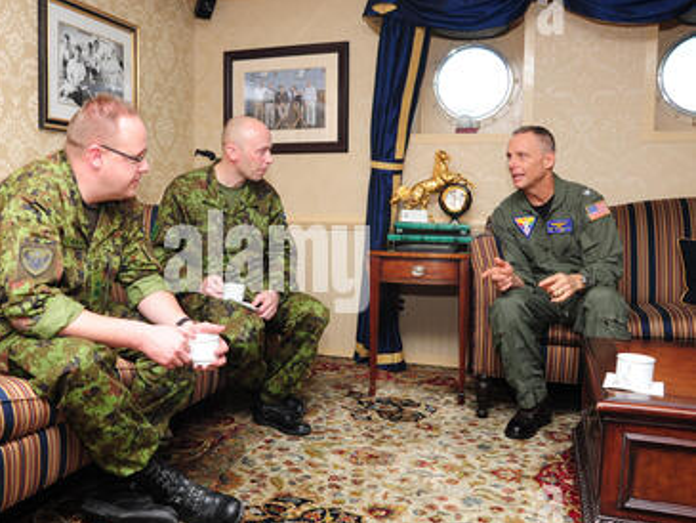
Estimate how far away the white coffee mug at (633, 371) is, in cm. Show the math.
Opposite edges: (615, 369), (654, 369)
Physical span ≈ 10.7 cm
Span in pixels = 654 - 615 = 39 px
Focal length ≈ 660 px
Distance = focal length × physical span / span in pixels = 660 × 10.7 / 39 = 181.1 cm
